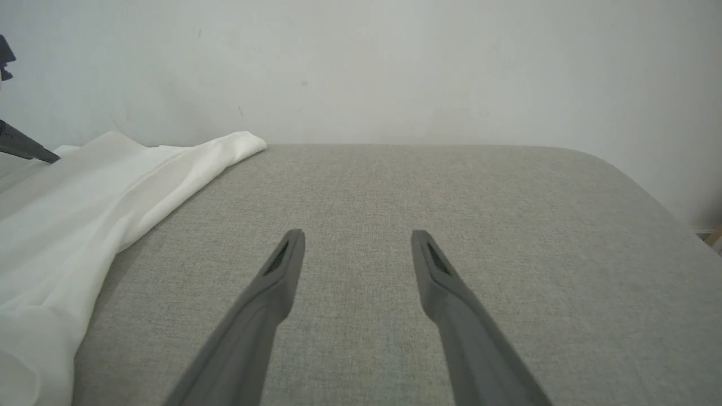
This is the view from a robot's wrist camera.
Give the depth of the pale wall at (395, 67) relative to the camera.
The depth is 0.440 metres.
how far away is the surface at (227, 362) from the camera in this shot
It's about 0.060 metres away.
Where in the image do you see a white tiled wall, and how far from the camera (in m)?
This photo doesn't show any white tiled wall.
